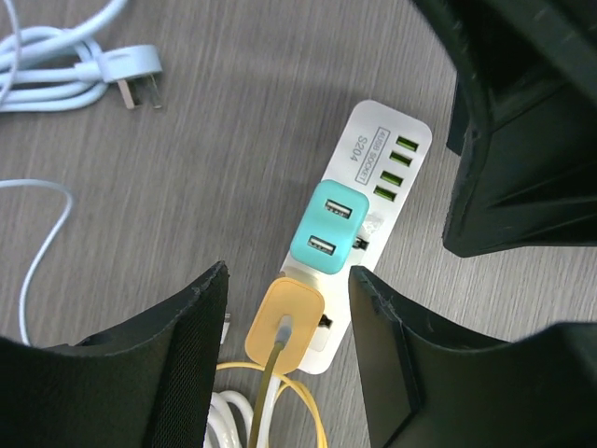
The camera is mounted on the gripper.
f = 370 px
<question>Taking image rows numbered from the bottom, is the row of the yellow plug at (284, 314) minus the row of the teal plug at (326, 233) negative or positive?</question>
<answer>negative</answer>
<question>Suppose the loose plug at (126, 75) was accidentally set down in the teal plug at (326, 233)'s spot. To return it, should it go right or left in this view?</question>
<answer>left</answer>
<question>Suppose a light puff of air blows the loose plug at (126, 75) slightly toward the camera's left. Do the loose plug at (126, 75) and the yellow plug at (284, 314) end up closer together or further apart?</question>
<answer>further apart</answer>
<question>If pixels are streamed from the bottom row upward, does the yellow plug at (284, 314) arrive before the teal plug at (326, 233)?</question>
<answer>yes</answer>
